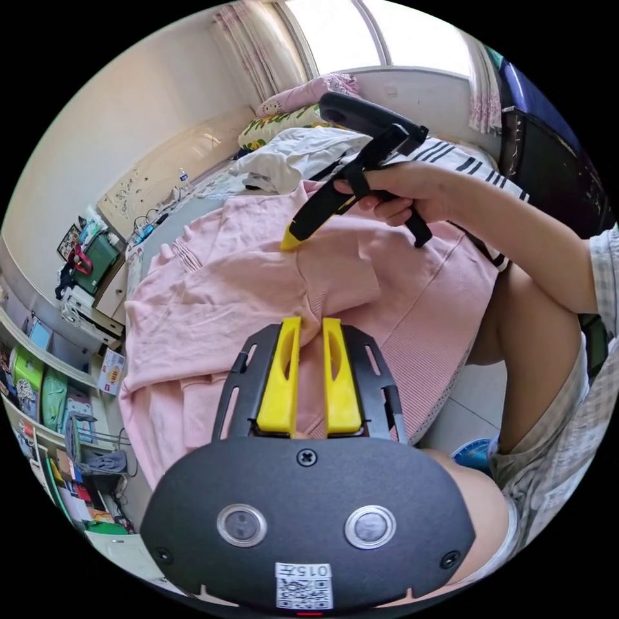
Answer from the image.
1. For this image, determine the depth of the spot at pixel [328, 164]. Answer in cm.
roughly 43.5 centimeters
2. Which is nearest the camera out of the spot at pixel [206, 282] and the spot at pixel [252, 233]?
the spot at pixel [206, 282]
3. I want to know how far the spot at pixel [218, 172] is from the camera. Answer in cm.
roughly 133.9 centimeters
